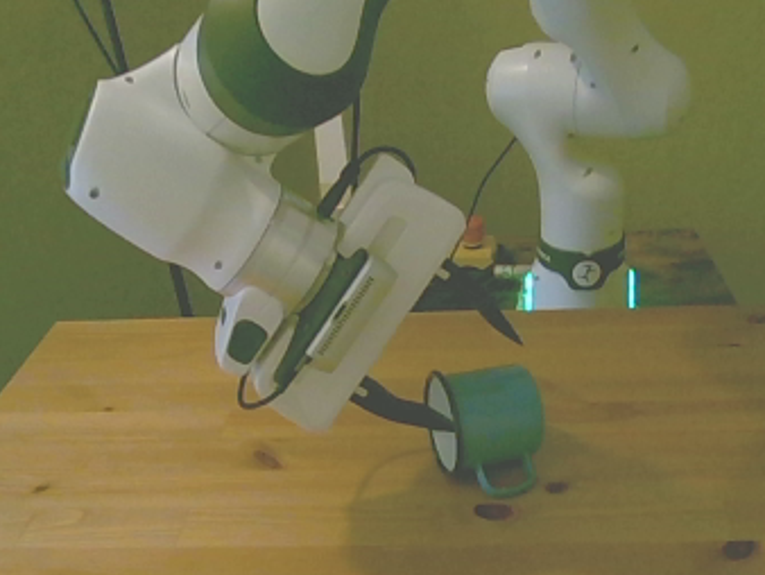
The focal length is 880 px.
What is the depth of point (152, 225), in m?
0.557
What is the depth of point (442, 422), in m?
0.703
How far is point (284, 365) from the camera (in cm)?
64.3
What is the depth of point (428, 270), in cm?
64.4
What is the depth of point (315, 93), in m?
0.517
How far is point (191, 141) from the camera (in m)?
0.561
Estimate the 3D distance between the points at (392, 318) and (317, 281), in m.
0.067
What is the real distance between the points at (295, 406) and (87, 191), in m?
0.206
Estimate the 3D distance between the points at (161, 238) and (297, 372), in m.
0.139
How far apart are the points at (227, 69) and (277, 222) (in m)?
0.108
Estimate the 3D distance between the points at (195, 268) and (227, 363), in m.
0.069
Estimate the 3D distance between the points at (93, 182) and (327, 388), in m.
0.214
